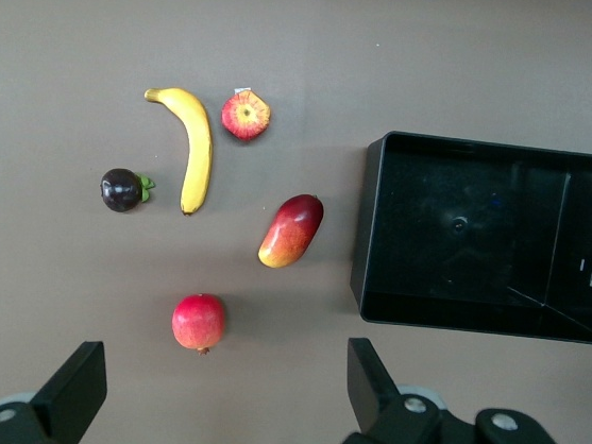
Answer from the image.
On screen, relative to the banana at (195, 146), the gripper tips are lower.
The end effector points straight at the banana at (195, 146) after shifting 3 inches left and 4 inches up.
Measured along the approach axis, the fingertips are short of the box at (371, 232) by 14 inches.
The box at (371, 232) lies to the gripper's right.
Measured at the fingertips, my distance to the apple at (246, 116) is 17 inches.
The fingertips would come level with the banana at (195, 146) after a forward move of 17 inches.
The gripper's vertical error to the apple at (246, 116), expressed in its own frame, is 5 inches up.
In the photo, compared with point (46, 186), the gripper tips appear lower.
